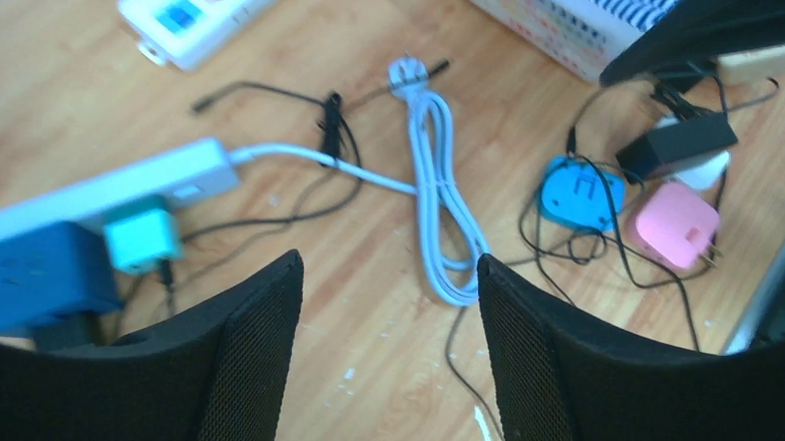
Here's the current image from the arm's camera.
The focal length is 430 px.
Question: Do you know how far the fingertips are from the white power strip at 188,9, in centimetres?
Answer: around 35.4 centimetres

